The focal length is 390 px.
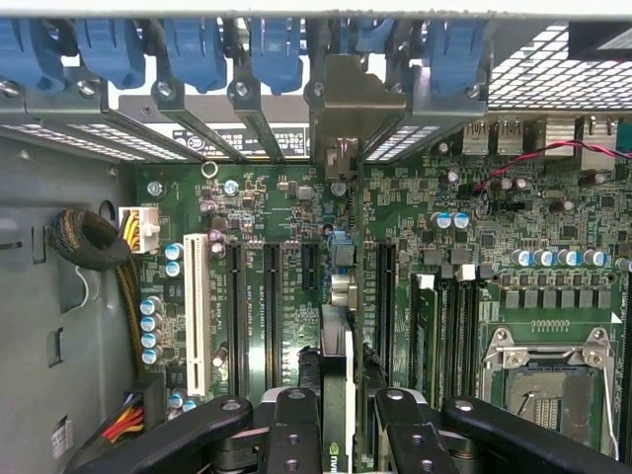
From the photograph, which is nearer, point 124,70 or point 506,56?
point 124,70

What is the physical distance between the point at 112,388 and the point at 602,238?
27.7cm

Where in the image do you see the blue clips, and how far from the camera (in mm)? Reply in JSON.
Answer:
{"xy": [276, 49], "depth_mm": 88}

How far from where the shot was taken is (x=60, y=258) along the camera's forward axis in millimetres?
160

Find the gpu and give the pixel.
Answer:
[338,347]

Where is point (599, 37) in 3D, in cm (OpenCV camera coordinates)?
(5.7, -4.1, 7.7)

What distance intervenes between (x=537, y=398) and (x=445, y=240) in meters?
0.106

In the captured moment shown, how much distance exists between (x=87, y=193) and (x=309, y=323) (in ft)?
0.422

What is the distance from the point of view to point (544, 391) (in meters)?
0.220

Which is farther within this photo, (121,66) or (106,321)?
(106,321)

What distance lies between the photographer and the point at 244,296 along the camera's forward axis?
0.215m

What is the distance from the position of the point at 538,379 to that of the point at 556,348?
2.1 cm

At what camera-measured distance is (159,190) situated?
8.29 inches

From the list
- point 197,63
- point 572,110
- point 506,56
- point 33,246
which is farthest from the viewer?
point 572,110

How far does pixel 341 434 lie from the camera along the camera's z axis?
0.433 feet

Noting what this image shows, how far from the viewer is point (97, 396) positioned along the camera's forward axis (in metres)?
0.185

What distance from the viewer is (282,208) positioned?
21.3 centimetres

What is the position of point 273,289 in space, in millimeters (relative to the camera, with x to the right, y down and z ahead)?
(-23, 27, 215)

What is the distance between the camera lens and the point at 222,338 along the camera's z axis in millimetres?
217
